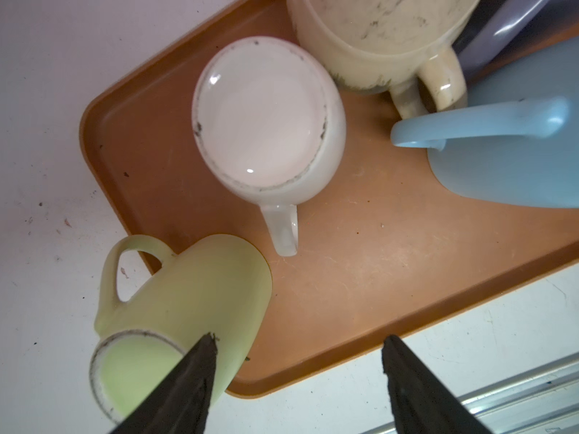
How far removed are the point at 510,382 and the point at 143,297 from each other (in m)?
0.305

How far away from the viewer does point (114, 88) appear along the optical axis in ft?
0.617

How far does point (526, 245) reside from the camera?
18.7cm

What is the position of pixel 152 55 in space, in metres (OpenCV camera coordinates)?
(-0.106, -0.118, 0.190)

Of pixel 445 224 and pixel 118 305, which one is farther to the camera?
pixel 445 224

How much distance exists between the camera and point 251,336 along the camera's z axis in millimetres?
156

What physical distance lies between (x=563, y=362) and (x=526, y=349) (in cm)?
3.4

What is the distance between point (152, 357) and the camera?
11.4 cm

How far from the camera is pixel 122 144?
0.203 m

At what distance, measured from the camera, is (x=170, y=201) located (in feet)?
0.682

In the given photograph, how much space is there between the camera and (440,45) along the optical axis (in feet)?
0.366

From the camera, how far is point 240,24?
0.177 meters

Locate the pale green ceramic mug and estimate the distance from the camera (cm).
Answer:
[190, 297], 13.1 cm

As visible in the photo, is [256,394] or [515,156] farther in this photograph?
[256,394]

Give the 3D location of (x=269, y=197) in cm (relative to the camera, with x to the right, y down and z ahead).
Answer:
(-0.8, -0.8, 10.3)

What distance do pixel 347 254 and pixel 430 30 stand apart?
0.477 feet

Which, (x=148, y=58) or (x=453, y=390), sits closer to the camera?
(x=148, y=58)

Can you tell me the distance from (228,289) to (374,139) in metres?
0.145
